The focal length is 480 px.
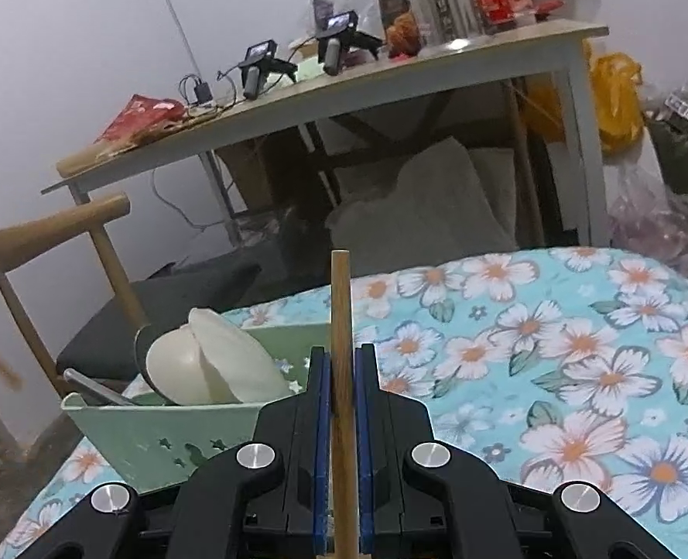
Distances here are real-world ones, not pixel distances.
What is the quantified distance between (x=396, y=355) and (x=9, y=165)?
156.8cm

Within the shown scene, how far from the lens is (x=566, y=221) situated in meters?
1.415

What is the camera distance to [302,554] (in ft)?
0.223

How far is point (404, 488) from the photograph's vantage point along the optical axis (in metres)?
0.076

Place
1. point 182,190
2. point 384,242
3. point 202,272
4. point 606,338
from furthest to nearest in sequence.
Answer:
point 182,190 → point 384,242 → point 202,272 → point 606,338

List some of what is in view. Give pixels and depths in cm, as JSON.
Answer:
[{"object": "flowered tablecloth", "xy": [607, 379], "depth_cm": 30.0}, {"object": "green basket", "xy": [152, 430], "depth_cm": 22.9}]

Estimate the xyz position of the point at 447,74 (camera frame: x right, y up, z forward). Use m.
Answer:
(0.143, 0.281, 0.603)

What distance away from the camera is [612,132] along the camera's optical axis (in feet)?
4.129

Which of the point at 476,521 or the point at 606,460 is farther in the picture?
the point at 606,460

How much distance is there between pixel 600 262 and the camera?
423 millimetres

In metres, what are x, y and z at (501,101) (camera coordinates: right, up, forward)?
(0.527, 0.591, 1.453)

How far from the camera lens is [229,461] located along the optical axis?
3.08 inches

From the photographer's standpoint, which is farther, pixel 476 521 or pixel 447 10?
pixel 447 10

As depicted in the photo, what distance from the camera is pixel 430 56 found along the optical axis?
1.851ft

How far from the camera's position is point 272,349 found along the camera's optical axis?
0.847ft

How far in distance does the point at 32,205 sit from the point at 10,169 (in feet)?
0.510

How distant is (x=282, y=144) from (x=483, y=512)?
1802 millimetres

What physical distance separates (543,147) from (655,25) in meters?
0.771
